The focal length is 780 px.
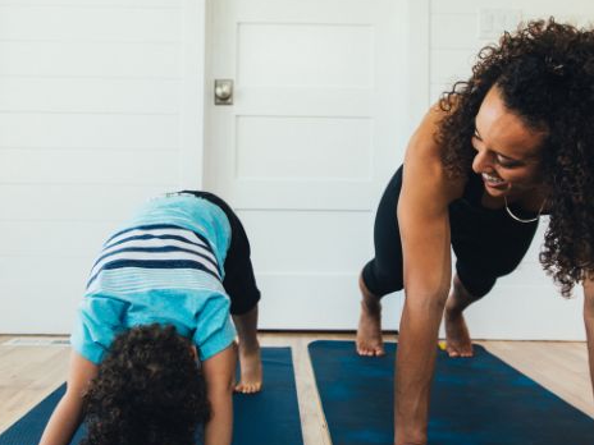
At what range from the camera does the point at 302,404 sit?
2.00 metres

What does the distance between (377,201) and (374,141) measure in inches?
9.6

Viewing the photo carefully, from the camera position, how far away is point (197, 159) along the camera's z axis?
304 centimetres

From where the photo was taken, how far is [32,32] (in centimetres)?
310

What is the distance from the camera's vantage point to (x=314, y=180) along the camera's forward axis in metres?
3.13

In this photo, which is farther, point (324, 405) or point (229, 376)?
point (324, 405)

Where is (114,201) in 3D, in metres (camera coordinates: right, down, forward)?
(-0.71, -0.09, 3.11)

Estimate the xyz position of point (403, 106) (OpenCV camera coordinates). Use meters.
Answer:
(0.42, -0.46, 3.03)

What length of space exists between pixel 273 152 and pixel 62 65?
888 millimetres

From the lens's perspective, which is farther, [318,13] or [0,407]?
[318,13]

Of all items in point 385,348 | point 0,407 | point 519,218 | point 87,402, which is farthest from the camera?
point 385,348

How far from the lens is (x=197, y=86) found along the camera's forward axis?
304 cm

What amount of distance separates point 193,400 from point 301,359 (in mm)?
1364

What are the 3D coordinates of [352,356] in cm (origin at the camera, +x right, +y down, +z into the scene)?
(18, 43, 254)

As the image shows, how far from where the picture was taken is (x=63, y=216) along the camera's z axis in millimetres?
3121

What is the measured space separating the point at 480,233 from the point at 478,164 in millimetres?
511

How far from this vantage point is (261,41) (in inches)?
123

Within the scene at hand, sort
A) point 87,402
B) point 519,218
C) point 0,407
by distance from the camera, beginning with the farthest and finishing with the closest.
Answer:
1. point 0,407
2. point 519,218
3. point 87,402

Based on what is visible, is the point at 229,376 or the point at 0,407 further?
the point at 0,407

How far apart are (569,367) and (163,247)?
1638 millimetres

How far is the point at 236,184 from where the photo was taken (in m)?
3.15

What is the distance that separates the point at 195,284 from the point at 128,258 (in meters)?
0.13

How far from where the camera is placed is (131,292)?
1.32 metres
